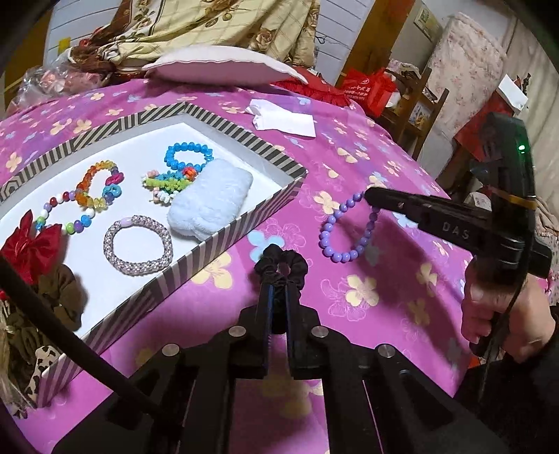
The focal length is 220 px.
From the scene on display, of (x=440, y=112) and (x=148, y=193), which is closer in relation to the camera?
(x=148, y=193)

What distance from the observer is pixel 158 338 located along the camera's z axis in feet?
0.363

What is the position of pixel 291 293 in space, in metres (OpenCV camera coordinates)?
(0.007, 0.032, 0.112)

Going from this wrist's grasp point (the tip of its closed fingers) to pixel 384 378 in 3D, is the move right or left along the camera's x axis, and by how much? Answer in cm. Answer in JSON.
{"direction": "right", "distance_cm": 3.4}

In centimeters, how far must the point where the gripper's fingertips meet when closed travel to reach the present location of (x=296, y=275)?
2.3

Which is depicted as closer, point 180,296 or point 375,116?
point 180,296

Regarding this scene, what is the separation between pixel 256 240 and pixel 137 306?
115 millimetres

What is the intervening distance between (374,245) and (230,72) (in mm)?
491

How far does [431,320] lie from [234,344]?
235mm

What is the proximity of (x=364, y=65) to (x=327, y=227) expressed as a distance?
1.504 meters

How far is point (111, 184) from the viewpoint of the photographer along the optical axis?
0.531 feet

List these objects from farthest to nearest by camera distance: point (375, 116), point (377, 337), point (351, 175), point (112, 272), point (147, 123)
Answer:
point (375, 116) → point (351, 175) → point (147, 123) → point (377, 337) → point (112, 272)

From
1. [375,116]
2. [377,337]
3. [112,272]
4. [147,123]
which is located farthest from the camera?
[375,116]

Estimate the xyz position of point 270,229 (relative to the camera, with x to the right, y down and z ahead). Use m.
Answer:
(-0.008, -0.004, 0.201)

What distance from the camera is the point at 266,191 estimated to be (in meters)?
0.233

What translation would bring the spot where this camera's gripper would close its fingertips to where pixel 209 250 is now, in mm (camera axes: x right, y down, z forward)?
(-46, -24, 6)

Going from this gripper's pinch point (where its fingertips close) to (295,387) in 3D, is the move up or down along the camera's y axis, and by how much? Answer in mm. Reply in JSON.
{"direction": "down", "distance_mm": 67}

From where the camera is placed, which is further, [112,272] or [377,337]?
[377,337]

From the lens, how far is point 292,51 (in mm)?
773

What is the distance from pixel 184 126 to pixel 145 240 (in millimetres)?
214

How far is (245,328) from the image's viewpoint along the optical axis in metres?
0.080

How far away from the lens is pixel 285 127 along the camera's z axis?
0.356m

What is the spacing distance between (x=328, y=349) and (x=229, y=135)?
0.855 feet

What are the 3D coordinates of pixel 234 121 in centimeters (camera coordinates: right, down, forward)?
(-8.0, -20.3, 34.1)

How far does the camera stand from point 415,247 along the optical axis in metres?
0.266

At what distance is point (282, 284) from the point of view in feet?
0.417

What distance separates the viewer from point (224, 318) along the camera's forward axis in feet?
0.446
